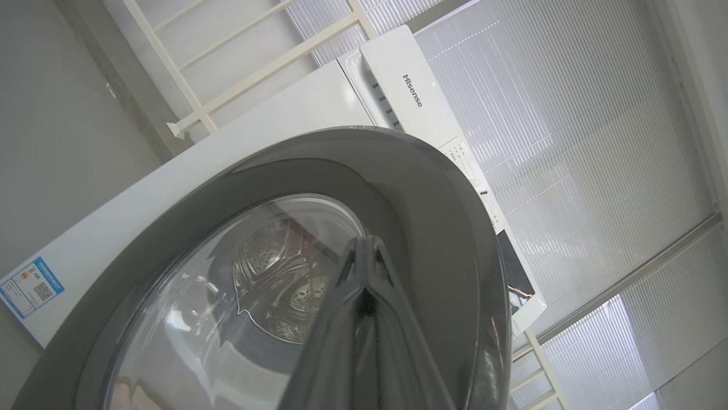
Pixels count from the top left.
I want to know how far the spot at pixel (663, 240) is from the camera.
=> 149 cm.
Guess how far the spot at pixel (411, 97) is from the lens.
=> 44 cm.
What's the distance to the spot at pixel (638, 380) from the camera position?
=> 153 cm.
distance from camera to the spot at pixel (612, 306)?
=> 149 cm.
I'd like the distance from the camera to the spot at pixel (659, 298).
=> 149 cm.
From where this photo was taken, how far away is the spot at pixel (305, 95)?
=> 41 cm.
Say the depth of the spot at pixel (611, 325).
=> 149 cm.
